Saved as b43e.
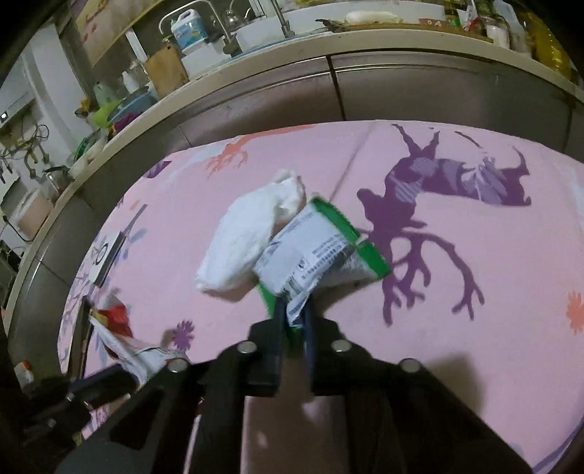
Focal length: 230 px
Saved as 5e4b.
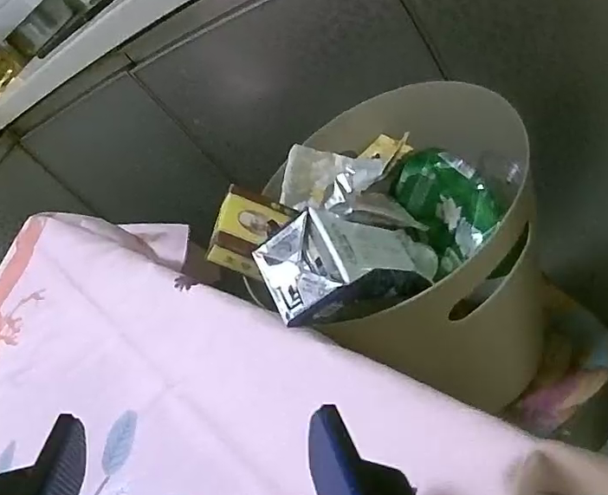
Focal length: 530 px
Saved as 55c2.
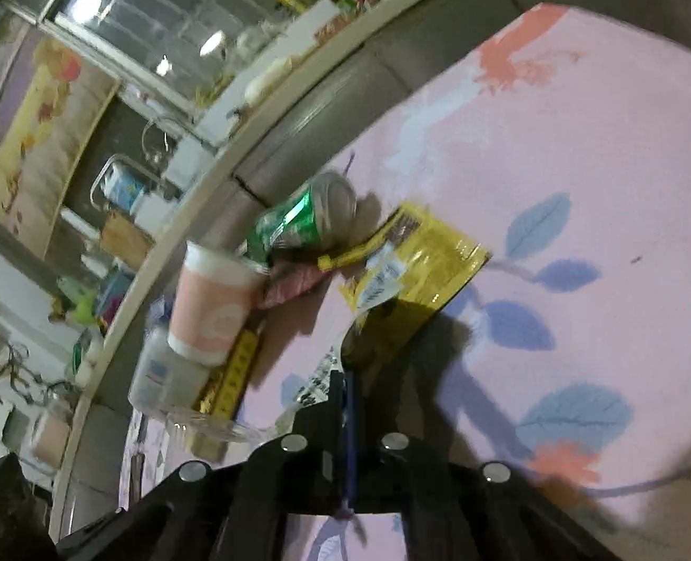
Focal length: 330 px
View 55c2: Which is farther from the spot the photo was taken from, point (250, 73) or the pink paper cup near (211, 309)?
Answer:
point (250, 73)
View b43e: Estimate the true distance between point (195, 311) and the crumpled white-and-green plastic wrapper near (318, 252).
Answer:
110 millimetres
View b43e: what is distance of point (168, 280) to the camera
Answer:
188 millimetres
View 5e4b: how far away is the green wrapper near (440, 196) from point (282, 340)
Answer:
142 millimetres
